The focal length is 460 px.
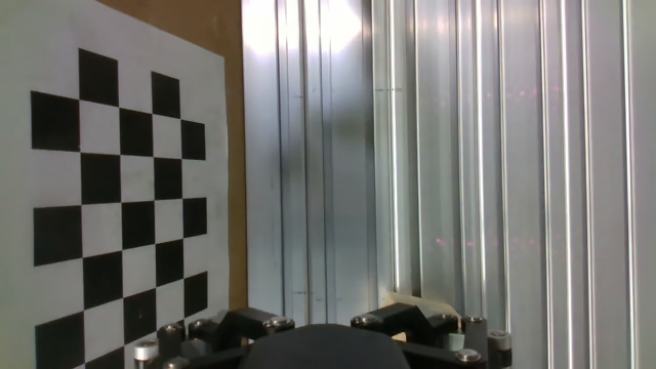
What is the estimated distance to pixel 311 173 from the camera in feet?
1.401

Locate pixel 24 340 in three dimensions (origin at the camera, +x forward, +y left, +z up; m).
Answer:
(0.225, 0.149, -0.078)

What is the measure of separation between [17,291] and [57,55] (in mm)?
122

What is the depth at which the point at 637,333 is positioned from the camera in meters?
0.431

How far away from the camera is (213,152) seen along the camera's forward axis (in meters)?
0.381

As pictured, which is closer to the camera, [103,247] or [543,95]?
[103,247]

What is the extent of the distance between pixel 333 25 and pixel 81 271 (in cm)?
29.3

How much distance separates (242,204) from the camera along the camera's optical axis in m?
0.420

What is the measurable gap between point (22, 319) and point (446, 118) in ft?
1.151

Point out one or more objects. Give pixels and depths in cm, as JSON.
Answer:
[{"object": "checkerboard", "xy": [113, 205], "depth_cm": 28.1}]

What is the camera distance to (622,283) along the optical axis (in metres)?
0.431

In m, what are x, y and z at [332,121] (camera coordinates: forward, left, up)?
(0.427, -0.001, 0.054)

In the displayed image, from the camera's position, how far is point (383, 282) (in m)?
0.428

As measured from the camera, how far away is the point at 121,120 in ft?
0.945

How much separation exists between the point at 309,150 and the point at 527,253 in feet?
0.733

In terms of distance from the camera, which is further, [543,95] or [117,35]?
[543,95]

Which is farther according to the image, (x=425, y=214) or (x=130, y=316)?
(x=425, y=214)

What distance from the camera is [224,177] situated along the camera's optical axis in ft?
1.293
